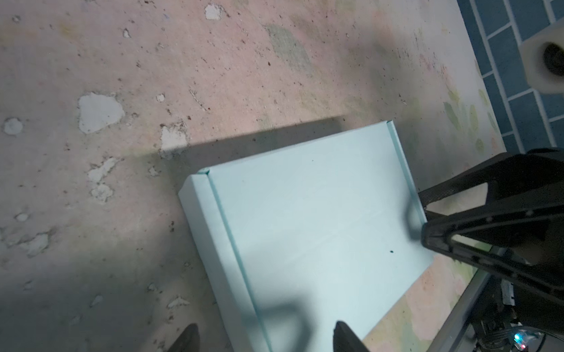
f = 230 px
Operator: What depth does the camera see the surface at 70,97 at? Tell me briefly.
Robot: The camera is 4.2 in from the surface at 70,97.
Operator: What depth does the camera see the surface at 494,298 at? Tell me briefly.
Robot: The camera is 11.4 in from the surface at 494,298.
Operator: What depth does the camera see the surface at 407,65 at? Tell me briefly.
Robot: The camera is 12.5 in from the surface at 407,65.
